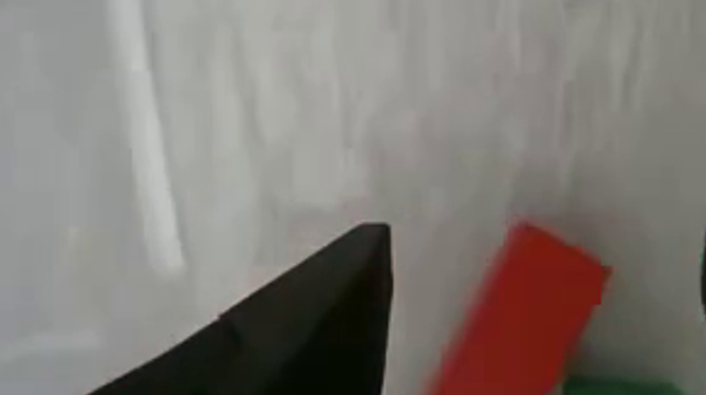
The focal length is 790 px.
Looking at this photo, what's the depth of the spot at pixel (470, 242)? It's 20.1 cm away.
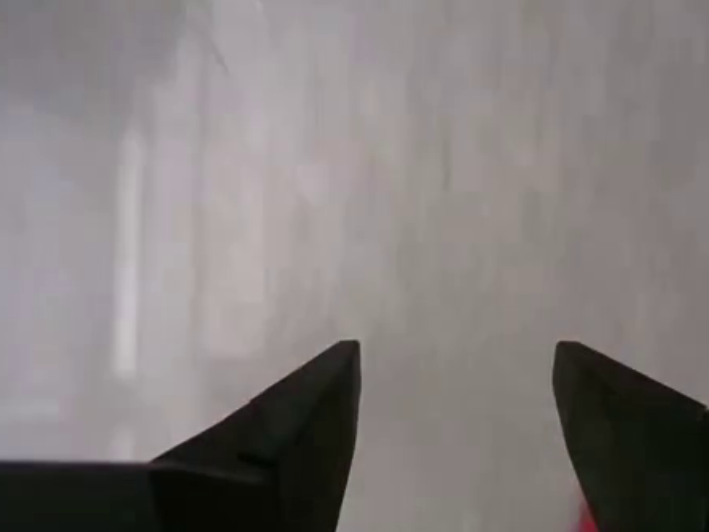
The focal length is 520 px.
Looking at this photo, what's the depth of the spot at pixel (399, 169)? It's 26.0 cm away.
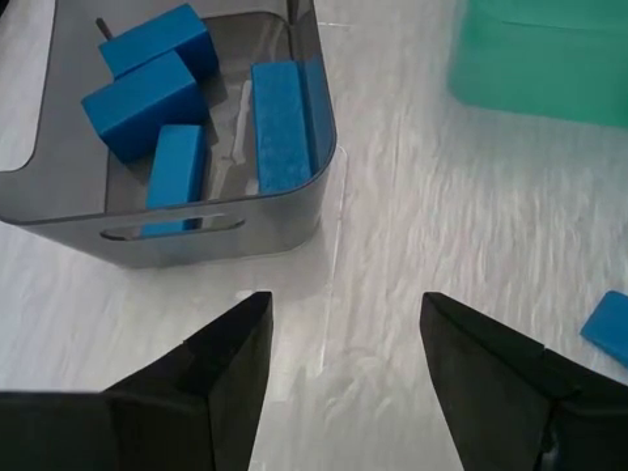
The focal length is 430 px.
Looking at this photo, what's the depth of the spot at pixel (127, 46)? It's 24.3 cm away.
